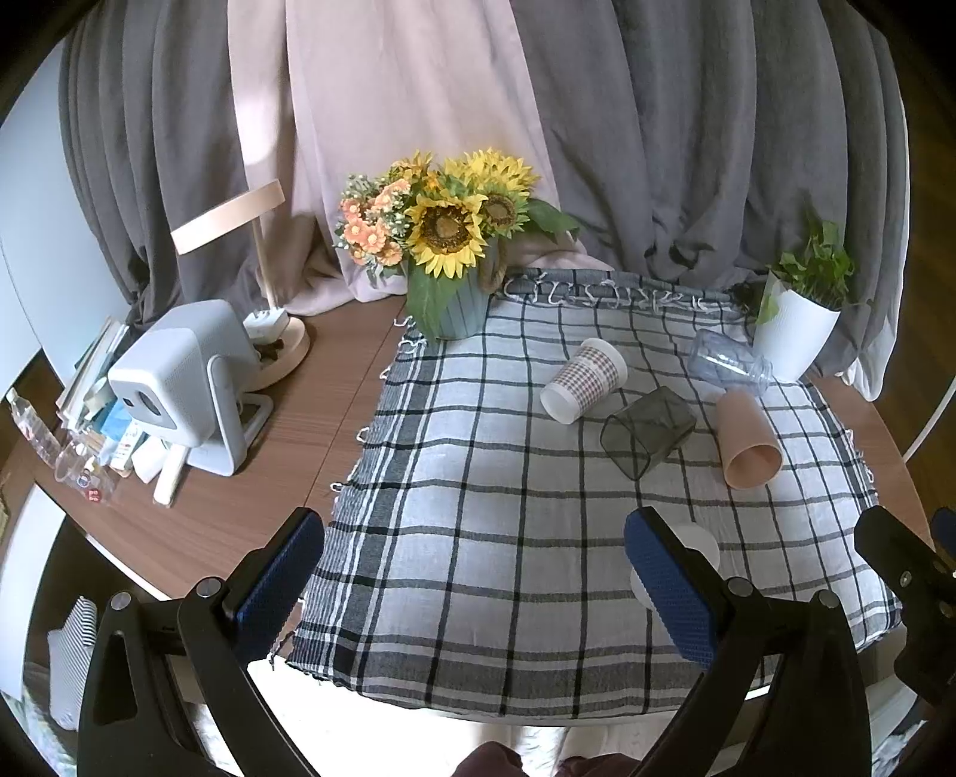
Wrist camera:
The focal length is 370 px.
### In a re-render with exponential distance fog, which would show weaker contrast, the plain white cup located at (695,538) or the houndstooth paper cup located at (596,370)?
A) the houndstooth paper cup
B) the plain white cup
A

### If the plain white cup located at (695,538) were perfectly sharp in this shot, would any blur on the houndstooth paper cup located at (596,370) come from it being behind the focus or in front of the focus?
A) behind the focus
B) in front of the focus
A

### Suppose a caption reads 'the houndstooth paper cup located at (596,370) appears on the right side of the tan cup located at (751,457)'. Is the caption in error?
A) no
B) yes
B

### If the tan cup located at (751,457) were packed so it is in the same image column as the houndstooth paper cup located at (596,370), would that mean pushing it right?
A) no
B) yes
A

